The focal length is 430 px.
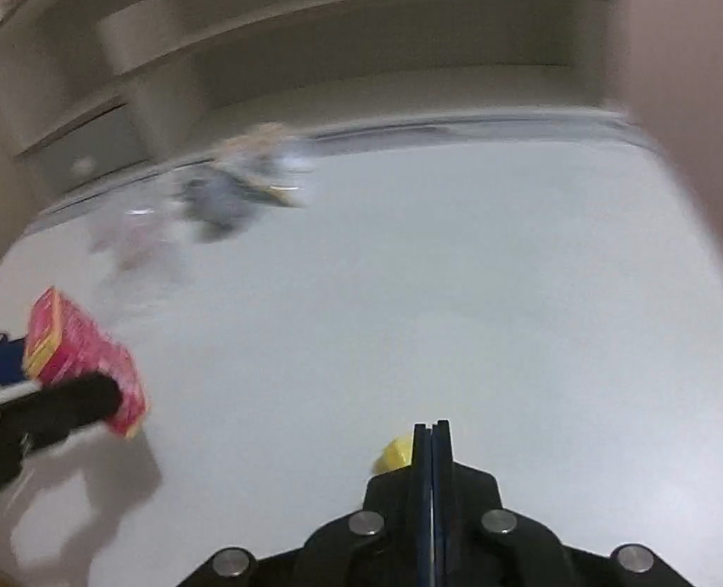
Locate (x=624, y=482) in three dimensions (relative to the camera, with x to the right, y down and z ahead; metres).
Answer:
(0.105, 0.077, 0.140)

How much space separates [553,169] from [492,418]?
8.20 inches

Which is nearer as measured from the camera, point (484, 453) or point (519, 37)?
point (484, 453)

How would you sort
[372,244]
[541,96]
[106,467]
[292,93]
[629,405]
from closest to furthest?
1. [629,405]
2. [106,467]
3. [372,244]
4. [541,96]
5. [292,93]

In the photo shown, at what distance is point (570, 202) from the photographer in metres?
0.26

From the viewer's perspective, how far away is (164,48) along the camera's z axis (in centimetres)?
43.3

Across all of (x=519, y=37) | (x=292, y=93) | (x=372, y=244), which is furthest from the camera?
(x=292, y=93)

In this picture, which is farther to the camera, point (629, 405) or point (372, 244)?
point (372, 244)

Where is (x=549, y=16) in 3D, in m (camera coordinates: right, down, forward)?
(0.203, -0.337, 0.401)

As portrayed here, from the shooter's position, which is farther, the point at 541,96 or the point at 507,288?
the point at 541,96

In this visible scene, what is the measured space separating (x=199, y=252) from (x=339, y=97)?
26.5 centimetres

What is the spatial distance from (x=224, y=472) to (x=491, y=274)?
17.7 cm

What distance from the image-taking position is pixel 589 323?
197 mm

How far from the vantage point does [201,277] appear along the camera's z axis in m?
0.30

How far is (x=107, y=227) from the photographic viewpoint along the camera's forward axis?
1.321 feet

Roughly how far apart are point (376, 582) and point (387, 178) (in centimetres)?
29.7

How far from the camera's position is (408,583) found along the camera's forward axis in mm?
61

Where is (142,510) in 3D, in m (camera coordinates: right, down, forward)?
(-0.120, 0.108, 0.185)

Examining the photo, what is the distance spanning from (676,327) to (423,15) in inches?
17.45

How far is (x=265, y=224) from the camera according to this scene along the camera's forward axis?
1.044ft

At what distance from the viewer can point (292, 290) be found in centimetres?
26.3

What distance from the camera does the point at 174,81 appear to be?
467 mm

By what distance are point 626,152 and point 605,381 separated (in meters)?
0.23
